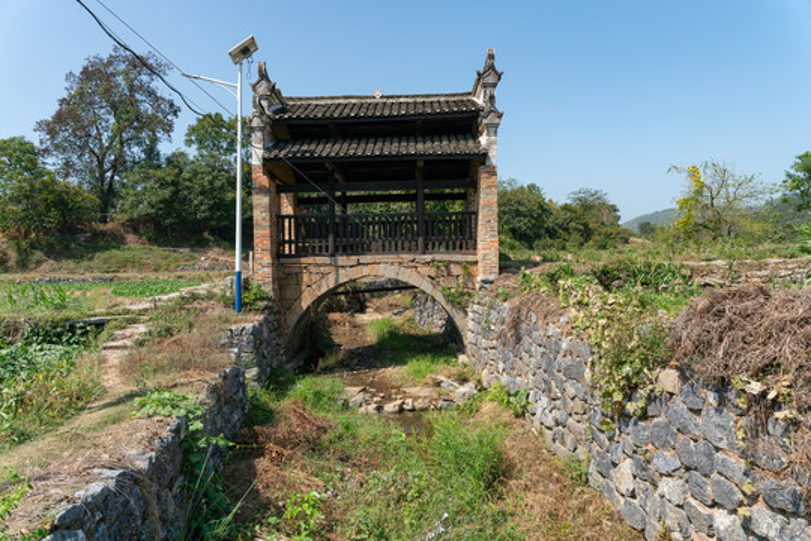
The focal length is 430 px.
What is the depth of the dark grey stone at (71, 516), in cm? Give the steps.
Edges: (55, 517), (84, 517)
Actual size ≈ 17.1 cm
Apparent size = 84 - 55 = 29 px
Distance = focal length × actual size / apparent size = 430 × 17.1 / 29 = 253.6 cm
